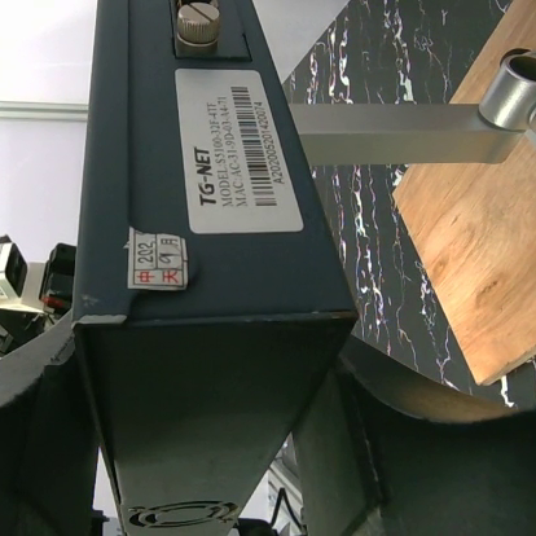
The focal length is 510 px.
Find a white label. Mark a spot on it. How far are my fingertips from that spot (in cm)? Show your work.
Where the fingertips would meet: pixel (198, 297), depth ≈ 14.9 cm
White label: pixel (238, 183), depth ≈ 9.1 cm
Forward = object depth - fingertip depth = 9.1 - 14.9 = -5.8 cm
Right of the fingertips ≈ 0.8 cm
Down from the fingertips ≈ -2.8 cm
Distance = sqrt(forward^2 + right^2 + down^2) = sqrt((-5.8)^2 + 0.8^2 + (-2.8)^2) = 6.5 cm
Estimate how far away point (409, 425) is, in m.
0.054
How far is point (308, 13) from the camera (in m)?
0.740
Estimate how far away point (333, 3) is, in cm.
71.2
